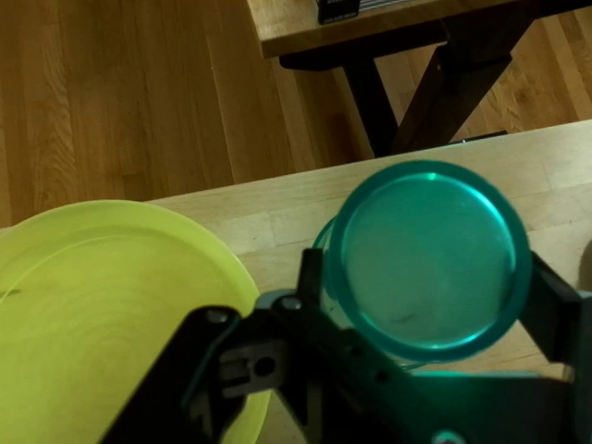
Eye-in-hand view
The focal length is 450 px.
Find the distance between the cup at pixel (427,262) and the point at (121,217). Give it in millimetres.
193 millimetres
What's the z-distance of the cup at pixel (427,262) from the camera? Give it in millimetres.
147 millimetres
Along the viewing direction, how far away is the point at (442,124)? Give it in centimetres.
78.0 centimetres
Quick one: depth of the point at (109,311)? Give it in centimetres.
27.3 centimetres
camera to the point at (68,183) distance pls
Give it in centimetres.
124.9 centimetres
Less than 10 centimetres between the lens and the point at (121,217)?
no
